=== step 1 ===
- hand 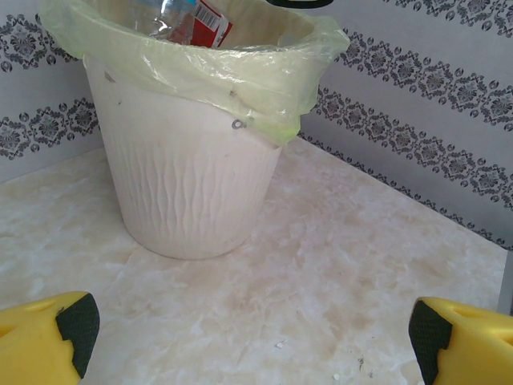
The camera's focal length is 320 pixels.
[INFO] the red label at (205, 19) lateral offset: left: 2.4 in
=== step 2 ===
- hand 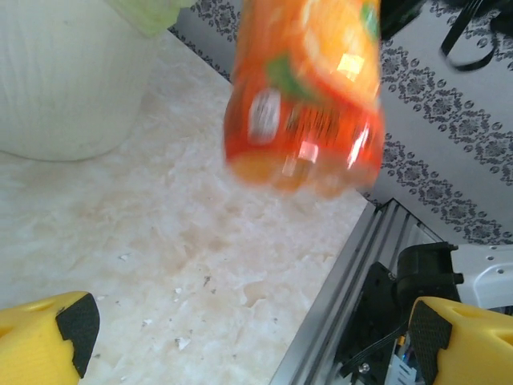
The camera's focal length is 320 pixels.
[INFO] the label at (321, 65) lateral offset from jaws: right: 0.9 in
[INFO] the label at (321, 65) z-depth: 4.2 in
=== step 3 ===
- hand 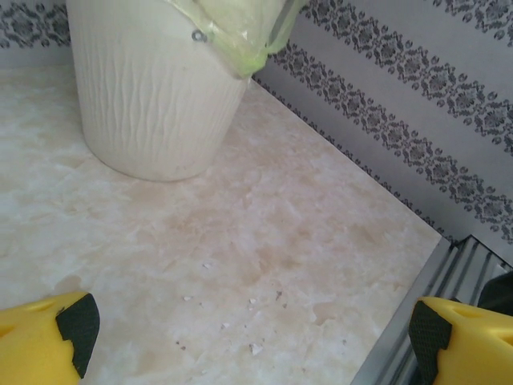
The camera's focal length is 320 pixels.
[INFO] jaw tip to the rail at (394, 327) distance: 16.7 in
